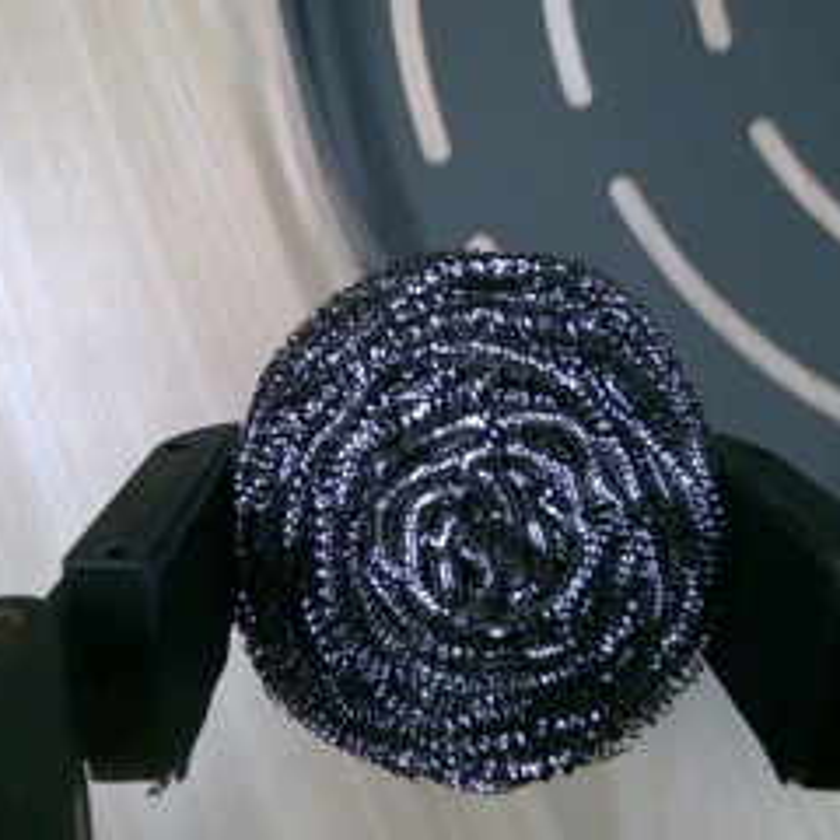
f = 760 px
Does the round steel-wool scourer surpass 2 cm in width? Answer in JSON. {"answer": true}
